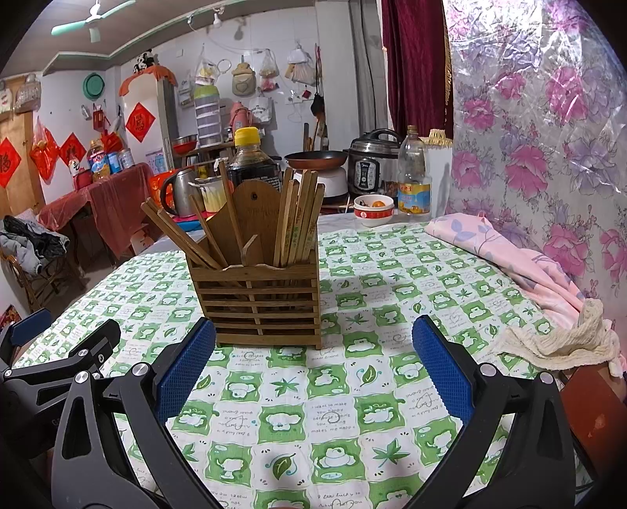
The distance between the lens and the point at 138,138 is one thousand seven hundred ninety-five millimetres.
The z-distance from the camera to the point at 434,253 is four hundred sixty-eight millimetres.
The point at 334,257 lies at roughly five hundred five millimetres from the camera.
